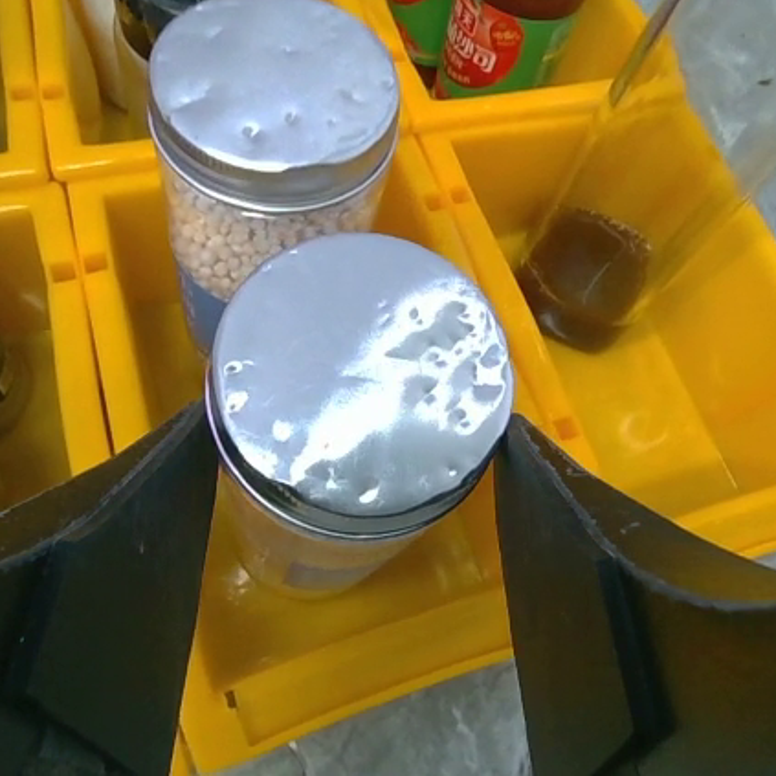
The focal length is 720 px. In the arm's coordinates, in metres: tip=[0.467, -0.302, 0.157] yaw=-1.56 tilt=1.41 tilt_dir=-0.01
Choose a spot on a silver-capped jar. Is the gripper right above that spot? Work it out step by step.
Silver-capped jar: at (356, 382)
Where the gripper would land: (361, 425)
Error right in the image: about -0.004 m
Error up in the image: about -0.002 m
Image right, in the arm's axes = (cos(yaw), sin(yaw)) = (cos(-1.56), sin(-1.56)) = (0.011, -1.000)
Image up, in the arm's axes = (-sin(yaw), cos(yaw)) = (1.000, 0.011)
Move = error right * image right + error up * image up = -0.004 * (0.011, -1.000) + (-0.002) * (1.000, 0.011) = (-0.002, 0.004) m
New position = tip + move = (0.467, -0.302) + (-0.002, 0.004) = (0.465, -0.298) m
Distance to move = sqrt((-0.002)^2 + 0.004^2) = 0.004 m
Lined up (within 0.02 m)? 0.004 < 0.02, so yes
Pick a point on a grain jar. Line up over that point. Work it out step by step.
Grain jar: at (274, 134)
Where the gripper would land: (361, 425)
Error right in the image: about -0.024 m
Error up in the image: about 0.055 m
Image right, in the arm's axes = (cos(yaw), sin(yaw)) = (cos(-1.56), sin(-1.56)) = (0.011, -1.000)
Image up, in the arm's axes = (-sin(yaw), cos(yaw)) = (1.000, 0.011)
Move = error right * image right + error up * image up = -0.024 * (0.011, -1.000) + 0.055 * (1.000, 0.011) = (0.055, 0.025) m
New position = tip + move = (0.467, -0.302) + (0.055, 0.025) = (0.522, -0.277) m
Distance to move = sqrt(0.055^2 + 0.025^2) = 0.060 m
Lined up before moving (within 0.02 m)? 0.060 >= 0.02, so no
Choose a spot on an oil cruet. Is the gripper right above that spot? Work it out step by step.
Oil cruet: at (595, 272)
Where the gripper would land: (361, 425)
Error right in the image: about 0.095 m
Error up in the image: about 0.102 m
Image right, in the arm's axes = (cos(yaw), sin(yaw)) = (cos(-1.56), sin(-1.56)) = (0.011, -1.000)
Image up, in the arm's axes = (-sin(yaw), cos(yaw)) = (1.000, 0.011)
Move = error right * image right + error up * image up = 0.095 * (0.011, -1.000) + 0.102 * (1.000, 0.011) = (0.103, -0.094) m
New position = tip + move = (0.467, -0.302) + (0.103, -0.094) = (0.570, -0.396) m
Distance to move = sqrt(0.103^2 + (-0.094)^2) = 0.139 m
Lined up (within 0.02 m)? 0.139 >= 0.02, so no
